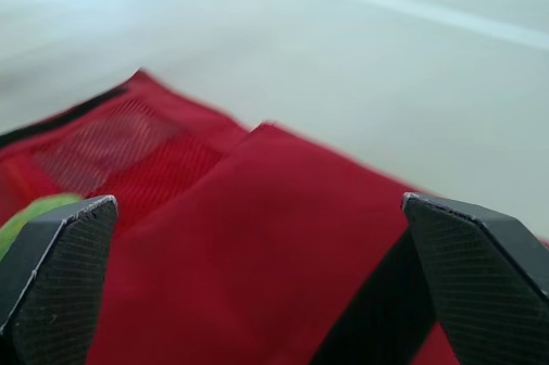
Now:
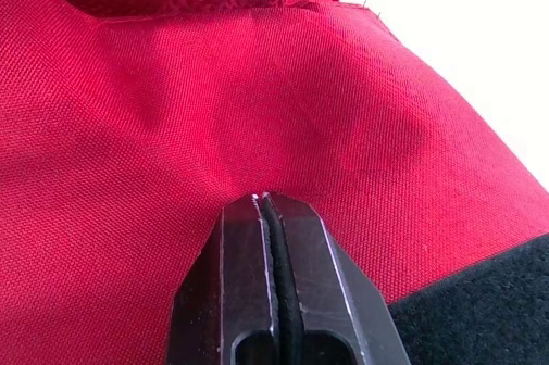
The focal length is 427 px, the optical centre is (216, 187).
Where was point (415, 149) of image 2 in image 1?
[291, 206]
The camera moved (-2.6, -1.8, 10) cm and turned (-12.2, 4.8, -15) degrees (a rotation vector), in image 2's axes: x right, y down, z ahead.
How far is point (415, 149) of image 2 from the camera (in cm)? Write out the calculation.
Same point in image 1: (291, 206)
Lens distortion: small
With the camera's turn undone = (291, 206) rotated by (12.2, -4.8, 15) degrees = (260, 130)
Disparity in x = 260 − 415 = -155 px
Pixels from centre = 260 − 216 = 44 px
Depth = (focal length × move right − pixels from centre × move ahead) / disparity = (427 × (-2.6) − 44 × 10) / (-155) = (-1110.2 − 440) / (-155) = -1550.2 / (-155) = 10.0 cm
